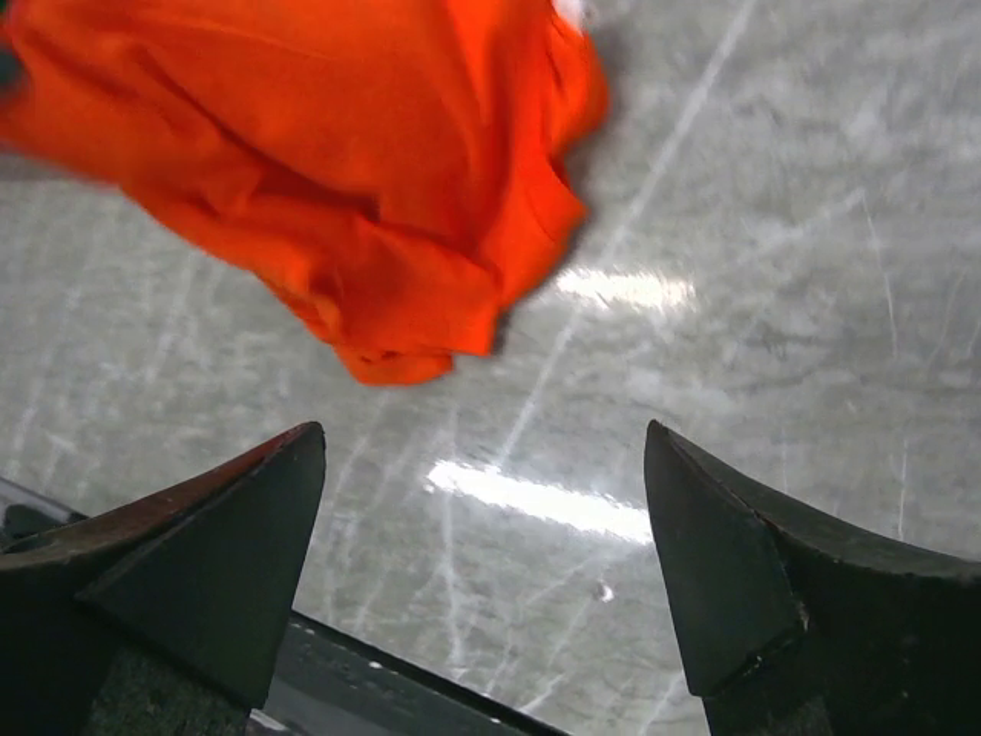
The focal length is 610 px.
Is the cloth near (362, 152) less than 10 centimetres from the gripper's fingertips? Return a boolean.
false
